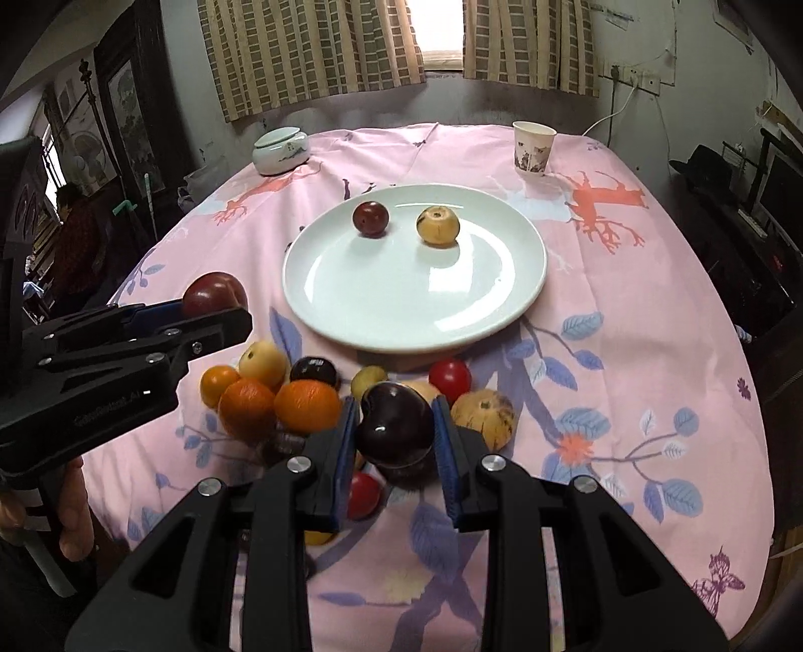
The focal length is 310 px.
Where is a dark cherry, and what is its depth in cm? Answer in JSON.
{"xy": [372, 218], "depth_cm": 32.2}
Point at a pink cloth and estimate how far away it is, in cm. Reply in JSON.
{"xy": [626, 376], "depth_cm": 19.3}
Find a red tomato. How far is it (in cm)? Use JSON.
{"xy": [366, 492], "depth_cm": 15.8}
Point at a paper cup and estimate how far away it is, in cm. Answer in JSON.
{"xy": [533, 139], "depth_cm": 36.9}
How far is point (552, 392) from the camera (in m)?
0.202
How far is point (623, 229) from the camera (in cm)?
30.0
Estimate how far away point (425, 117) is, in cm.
99.3
